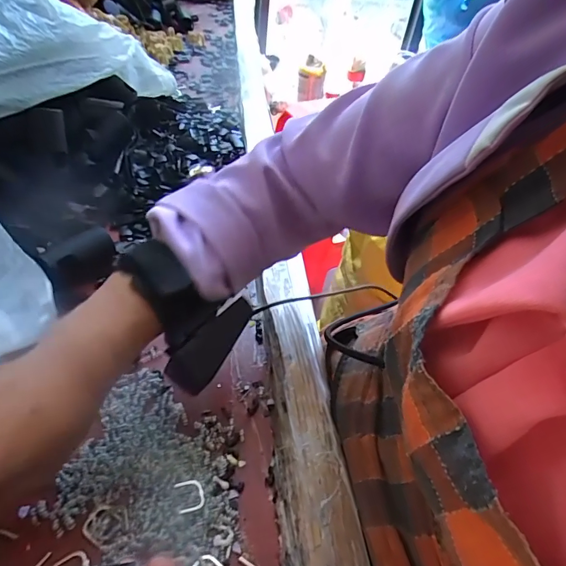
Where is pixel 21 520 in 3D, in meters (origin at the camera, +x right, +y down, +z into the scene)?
(-0.154, 0.139, 0.245)

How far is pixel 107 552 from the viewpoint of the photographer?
236 millimetres

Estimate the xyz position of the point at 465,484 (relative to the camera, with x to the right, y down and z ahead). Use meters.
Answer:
(0.059, 0.065, 0.132)

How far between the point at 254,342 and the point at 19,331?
6.86 inches

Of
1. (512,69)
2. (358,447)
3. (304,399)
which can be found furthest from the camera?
(304,399)

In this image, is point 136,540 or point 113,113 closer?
point 136,540

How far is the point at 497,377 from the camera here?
14.1cm

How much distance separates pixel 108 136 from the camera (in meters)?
0.508

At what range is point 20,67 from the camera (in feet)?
1.238

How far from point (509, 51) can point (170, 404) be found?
0.285m

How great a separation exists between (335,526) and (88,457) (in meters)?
0.162

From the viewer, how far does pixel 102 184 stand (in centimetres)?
48.0

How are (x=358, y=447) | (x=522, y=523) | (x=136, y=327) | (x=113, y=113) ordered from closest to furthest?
(x=522, y=523) → (x=136, y=327) → (x=358, y=447) → (x=113, y=113)

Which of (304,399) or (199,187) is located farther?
(304,399)

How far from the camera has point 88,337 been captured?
0.222 meters

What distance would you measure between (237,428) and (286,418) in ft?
0.117

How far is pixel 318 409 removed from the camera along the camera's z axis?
0.300 meters

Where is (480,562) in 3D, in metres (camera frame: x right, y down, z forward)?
(0.066, 0.094, 0.139)

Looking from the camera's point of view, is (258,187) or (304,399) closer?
(258,187)

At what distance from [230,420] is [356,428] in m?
0.093

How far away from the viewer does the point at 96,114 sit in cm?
52.6

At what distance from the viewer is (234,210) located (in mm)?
264

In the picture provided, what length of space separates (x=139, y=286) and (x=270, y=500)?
0.157m
